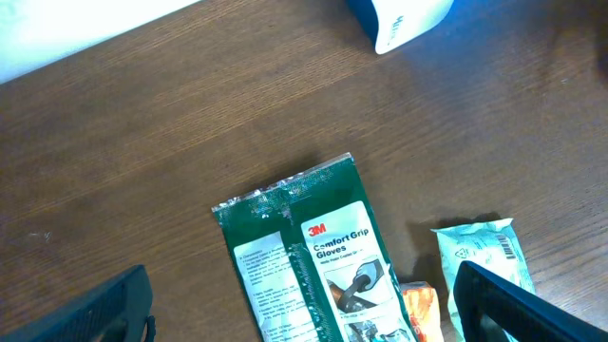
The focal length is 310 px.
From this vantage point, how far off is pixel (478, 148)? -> 314 millimeters
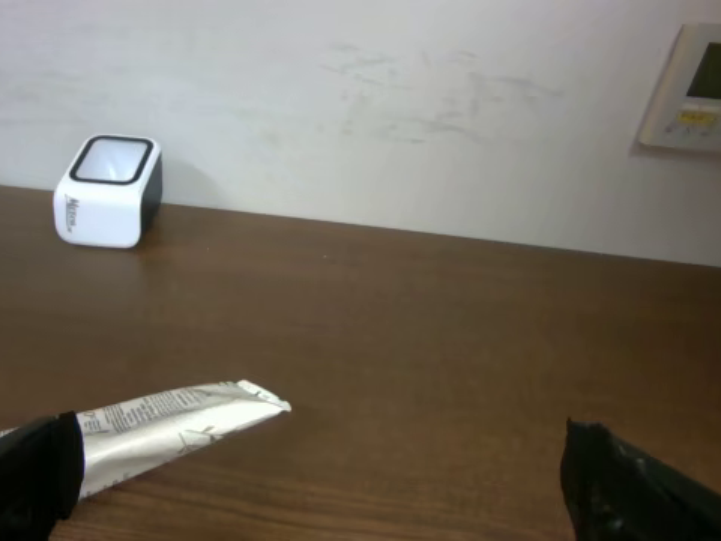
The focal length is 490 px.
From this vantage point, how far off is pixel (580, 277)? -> 592 millimeters
